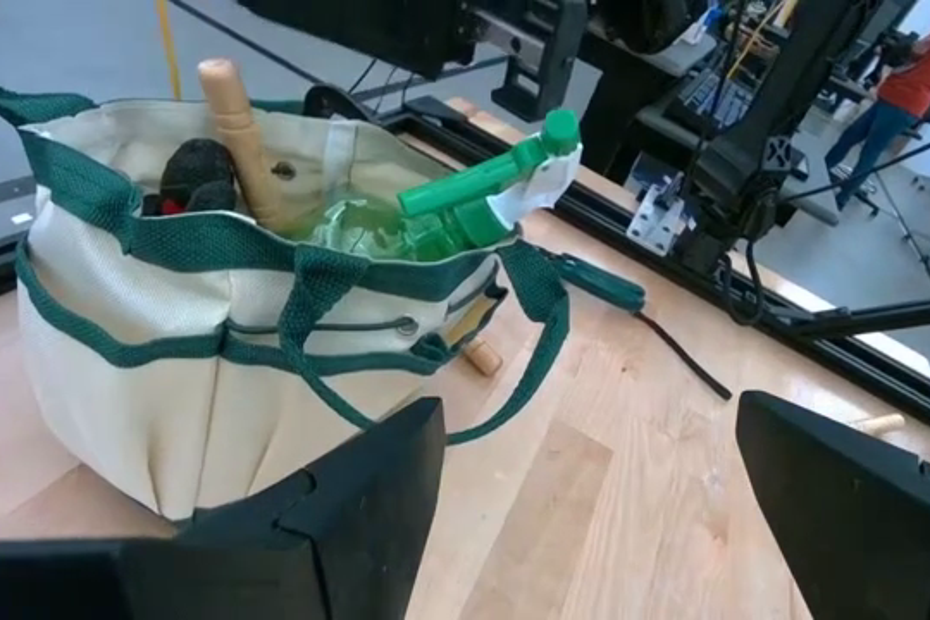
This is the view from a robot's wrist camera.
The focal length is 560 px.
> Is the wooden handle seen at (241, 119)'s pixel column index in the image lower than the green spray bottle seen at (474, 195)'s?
yes
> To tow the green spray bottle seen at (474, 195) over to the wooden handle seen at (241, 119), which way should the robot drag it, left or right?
left
